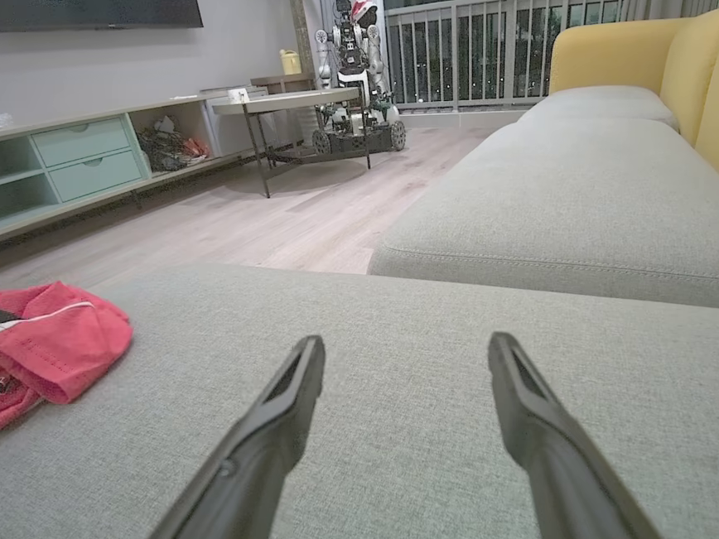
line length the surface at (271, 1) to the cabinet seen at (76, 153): 2.1 m
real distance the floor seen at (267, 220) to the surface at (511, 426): 1.9 m
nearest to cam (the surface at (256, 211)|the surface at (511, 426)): the surface at (511, 426)
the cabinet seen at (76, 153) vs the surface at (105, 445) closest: the surface at (105, 445)
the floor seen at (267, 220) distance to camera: 2.0 m
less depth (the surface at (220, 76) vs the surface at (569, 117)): the surface at (569, 117)
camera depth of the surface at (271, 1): 3.3 m
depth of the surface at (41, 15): 2.0 m
